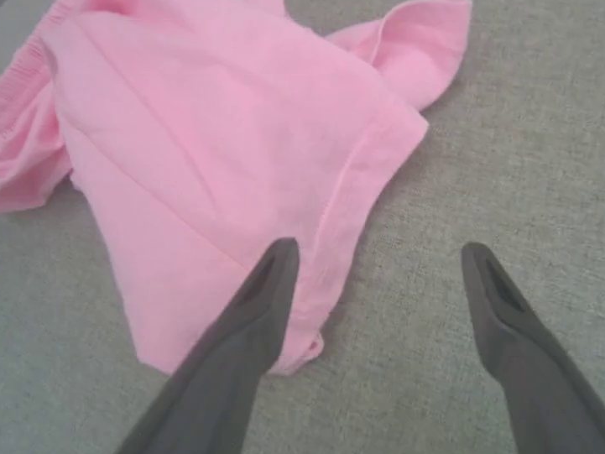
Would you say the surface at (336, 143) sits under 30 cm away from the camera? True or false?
True
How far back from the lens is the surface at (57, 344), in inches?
About 8.6 in
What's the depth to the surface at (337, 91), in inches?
About 5.9 in
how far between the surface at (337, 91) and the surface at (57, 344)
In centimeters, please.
About 18.3 cm
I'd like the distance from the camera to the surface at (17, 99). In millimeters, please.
About 222 mm
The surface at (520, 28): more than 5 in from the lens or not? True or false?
True
